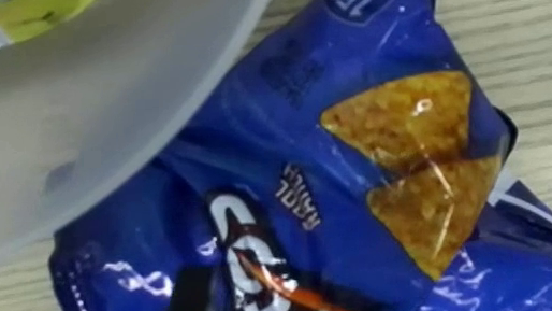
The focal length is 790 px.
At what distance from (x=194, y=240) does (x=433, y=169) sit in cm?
5.9

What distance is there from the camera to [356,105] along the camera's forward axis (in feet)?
0.602

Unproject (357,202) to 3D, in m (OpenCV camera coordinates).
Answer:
(0.019, 0.011, 0.185)

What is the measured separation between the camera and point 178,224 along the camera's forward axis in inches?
7.41

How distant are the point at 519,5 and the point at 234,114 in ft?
0.317

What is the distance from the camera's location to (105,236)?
188 mm

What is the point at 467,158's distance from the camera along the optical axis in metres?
0.182

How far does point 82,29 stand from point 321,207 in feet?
0.261

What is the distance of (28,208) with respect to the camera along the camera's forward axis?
0.511 feet

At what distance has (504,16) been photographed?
23.2 centimetres

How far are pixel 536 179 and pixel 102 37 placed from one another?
135 mm

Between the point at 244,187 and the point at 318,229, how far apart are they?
2.0cm

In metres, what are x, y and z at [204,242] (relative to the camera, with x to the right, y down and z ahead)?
(-0.017, 0.021, 0.187)

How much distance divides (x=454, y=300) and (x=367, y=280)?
0.089 ft

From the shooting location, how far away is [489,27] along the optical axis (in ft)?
0.762

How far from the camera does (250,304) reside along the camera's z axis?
0.186 m

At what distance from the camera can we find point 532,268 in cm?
19.6

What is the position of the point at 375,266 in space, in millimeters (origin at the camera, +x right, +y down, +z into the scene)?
(23, 26, 184)
